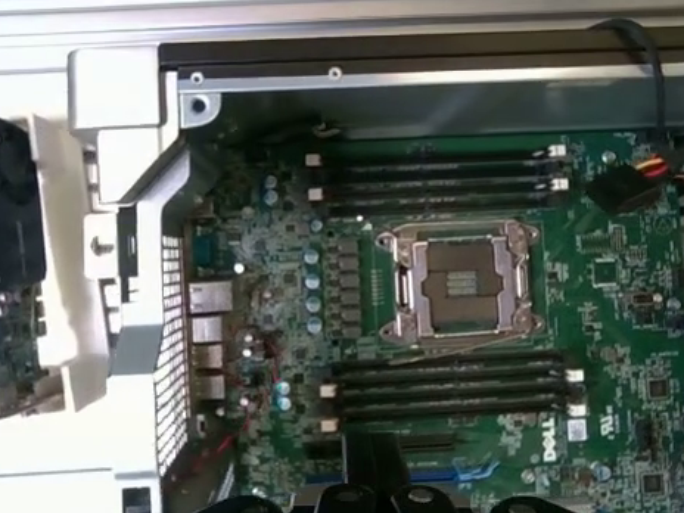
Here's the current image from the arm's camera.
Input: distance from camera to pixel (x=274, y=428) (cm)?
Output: About 35.9 centimeters.
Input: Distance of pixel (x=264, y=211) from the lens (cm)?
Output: Pixel (x=264, y=211) sits about 35.9 centimeters away.
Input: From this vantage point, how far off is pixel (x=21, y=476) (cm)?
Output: 36.8 centimeters, roughly.
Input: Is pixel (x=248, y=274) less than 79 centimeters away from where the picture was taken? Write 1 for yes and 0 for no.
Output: 1
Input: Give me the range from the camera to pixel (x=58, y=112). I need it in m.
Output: 0.368 meters, roughly.
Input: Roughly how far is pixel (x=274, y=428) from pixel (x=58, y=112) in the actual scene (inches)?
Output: Around 9.7 inches.
